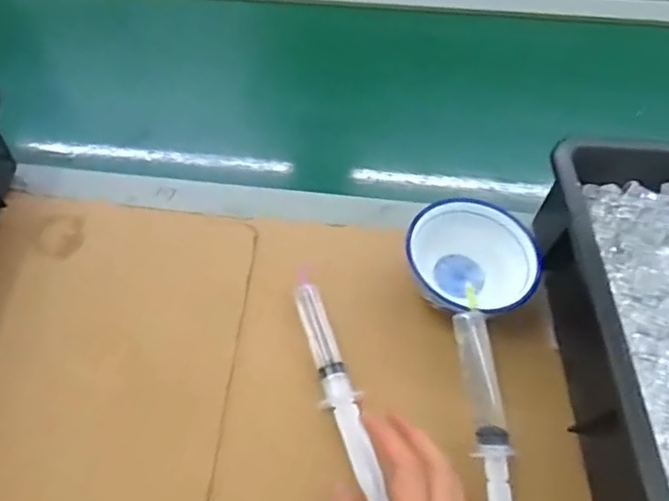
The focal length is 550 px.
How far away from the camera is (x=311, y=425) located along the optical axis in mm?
410

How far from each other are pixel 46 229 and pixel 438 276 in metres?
0.35

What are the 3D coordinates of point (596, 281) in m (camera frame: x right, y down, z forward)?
(0.173, 0.019, 0.397)

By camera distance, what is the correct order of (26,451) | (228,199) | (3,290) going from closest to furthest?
(26,451) → (3,290) → (228,199)

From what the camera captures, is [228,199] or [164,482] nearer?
[164,482]

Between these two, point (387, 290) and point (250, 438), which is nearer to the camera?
point (250, 438)

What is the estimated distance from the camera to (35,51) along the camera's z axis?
3.596ft

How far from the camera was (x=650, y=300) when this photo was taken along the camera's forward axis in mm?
462

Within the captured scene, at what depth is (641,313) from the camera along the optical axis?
460mm

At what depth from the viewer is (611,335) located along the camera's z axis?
1.227 feet

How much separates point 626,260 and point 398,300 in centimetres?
18.0

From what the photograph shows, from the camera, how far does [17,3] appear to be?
3.264ft

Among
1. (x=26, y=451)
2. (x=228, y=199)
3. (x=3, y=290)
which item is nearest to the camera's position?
(x=26, y=451)

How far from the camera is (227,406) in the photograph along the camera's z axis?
16.22 inches

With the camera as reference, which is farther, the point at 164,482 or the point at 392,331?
the point at 392,331

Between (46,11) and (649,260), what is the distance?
3.793ft

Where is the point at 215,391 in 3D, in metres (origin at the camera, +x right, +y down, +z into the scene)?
(-0.094, 0.108, 0.420)

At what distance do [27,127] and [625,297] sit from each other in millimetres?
1252

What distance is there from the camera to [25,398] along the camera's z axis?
0.40m

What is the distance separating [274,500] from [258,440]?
0.04m

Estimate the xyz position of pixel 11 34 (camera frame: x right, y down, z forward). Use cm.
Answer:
(-66.5, -44.4, 102.8)

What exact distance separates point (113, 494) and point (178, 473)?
1.90 inches

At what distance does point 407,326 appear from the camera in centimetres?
47.0
